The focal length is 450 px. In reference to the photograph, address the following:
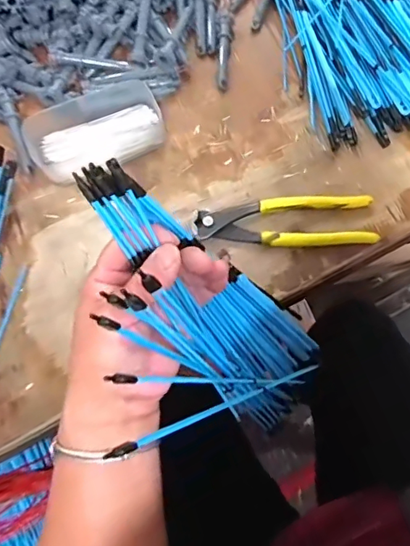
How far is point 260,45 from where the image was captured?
1.591ft

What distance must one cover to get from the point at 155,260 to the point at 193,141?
0.211 meters

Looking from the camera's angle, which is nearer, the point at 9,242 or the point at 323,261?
the point at 323,261

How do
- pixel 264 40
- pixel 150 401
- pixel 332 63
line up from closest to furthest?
pixel 150 401
pixel 332 63
pixel 264 40

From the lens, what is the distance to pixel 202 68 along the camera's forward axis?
483mm

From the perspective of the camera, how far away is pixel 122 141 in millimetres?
457

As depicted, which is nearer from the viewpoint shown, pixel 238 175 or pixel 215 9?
pixel 238 175

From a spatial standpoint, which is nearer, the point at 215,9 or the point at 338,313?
the point at 215,9

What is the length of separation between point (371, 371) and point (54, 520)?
0.395 m

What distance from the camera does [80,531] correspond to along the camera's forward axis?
0.298 m

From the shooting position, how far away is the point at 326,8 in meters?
0.441

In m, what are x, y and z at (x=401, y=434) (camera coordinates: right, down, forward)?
(0.240, 0.193, 0.540)

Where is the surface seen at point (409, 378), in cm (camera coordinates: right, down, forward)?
(25.6, 13.0, 54.8)

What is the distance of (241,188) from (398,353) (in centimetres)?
30.5

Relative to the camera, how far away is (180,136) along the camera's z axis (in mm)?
453

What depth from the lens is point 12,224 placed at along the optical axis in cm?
44.2

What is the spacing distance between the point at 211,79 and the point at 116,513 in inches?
15.48

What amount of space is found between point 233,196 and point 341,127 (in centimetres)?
13.2

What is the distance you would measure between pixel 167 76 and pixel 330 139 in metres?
0.185

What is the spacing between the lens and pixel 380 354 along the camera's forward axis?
56.2 centimetres

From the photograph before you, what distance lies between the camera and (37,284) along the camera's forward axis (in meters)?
0.426

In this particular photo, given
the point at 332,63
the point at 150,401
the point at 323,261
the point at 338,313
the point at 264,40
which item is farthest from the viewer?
the point at 338,313

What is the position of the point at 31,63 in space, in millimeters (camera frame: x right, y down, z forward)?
(-174, -218, 485)
